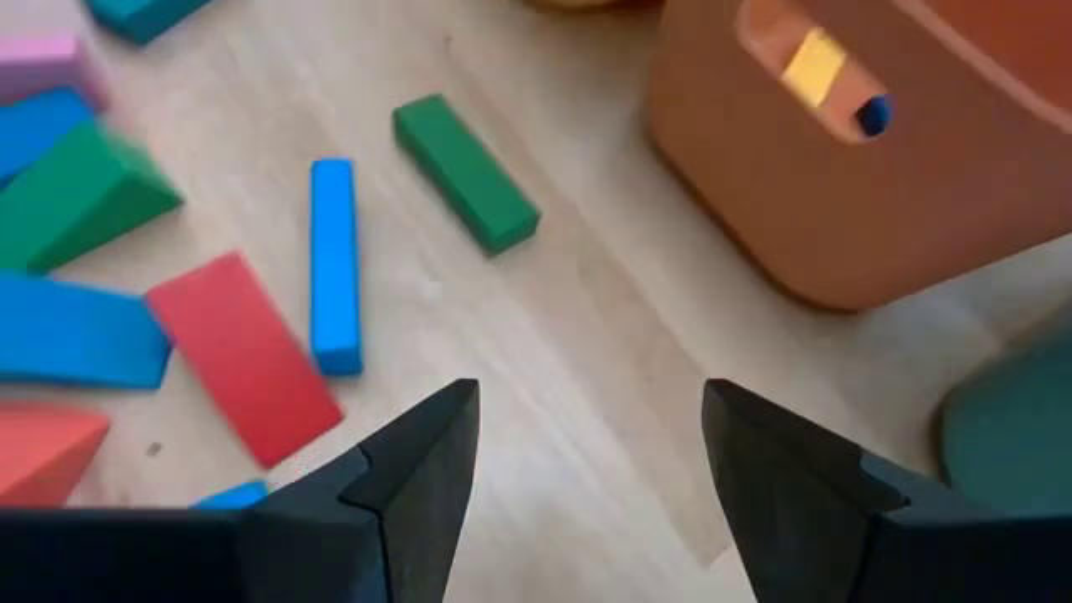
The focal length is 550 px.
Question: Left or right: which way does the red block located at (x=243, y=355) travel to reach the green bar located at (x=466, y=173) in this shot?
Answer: right

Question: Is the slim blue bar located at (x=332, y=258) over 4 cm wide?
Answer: no

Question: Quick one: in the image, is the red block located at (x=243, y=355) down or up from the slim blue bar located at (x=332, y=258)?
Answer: down

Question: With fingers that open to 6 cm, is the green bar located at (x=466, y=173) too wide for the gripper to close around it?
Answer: no

